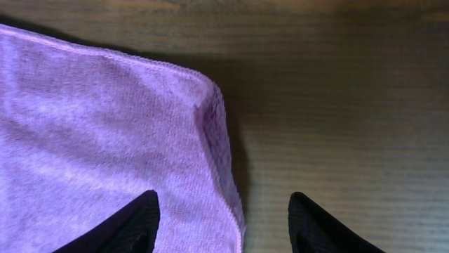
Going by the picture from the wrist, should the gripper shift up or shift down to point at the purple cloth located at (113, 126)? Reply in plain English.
Nudge it up.
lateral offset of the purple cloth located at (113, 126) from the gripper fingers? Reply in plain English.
Just about 67 millimetres to the left.
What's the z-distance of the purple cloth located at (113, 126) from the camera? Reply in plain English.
It's about 139 millimetres away.
